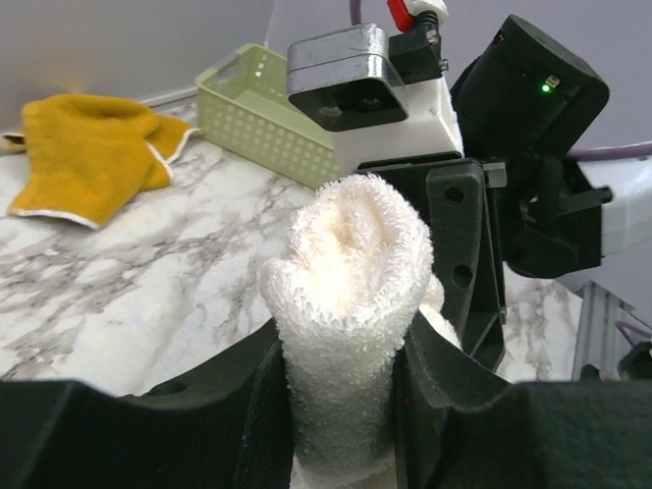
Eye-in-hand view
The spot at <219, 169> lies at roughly 63 cm from the camera.
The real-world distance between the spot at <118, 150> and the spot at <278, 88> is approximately 35 cm.
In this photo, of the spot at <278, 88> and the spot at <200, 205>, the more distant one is the spot at <278, 88>.
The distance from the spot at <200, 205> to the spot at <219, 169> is 8 cm.
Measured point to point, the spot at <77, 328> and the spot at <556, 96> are 42 cm apart.
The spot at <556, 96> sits 22 cm from the camera.
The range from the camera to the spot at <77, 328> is 41 cm.
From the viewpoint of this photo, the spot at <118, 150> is 52 cm away.
